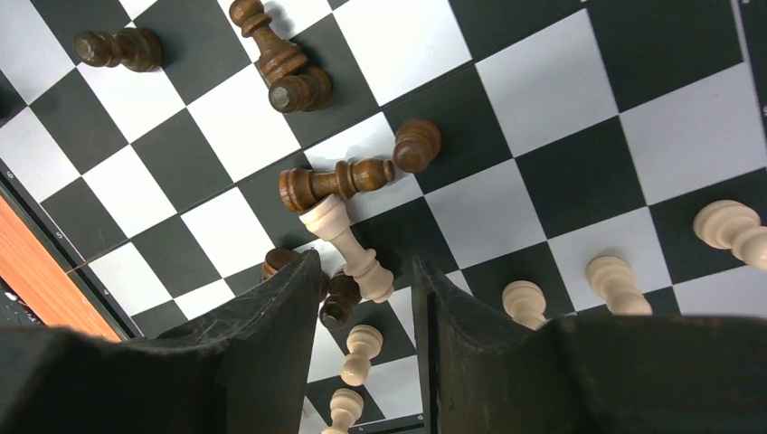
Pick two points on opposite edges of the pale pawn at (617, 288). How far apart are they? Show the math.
Physical span ≈ 1.3 cm
Edge pixels: (601, 297), (636, 279)
Span in pixels = √((636 − 601)² + (297 − 279)²) = 39 px
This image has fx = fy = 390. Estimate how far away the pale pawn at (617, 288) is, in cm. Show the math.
Distance = focal length × physical span ÷ span in pixels = 390 × 1.3 ÷ 39 = 13.0 cm
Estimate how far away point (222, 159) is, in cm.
16.2
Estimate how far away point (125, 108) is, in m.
0.161
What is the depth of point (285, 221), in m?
0.168
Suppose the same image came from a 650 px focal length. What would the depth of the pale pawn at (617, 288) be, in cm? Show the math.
Distance = focal length × physical span ÷ span in pixels = 650 × 1.3 ÷ 39 = 21.7 cm
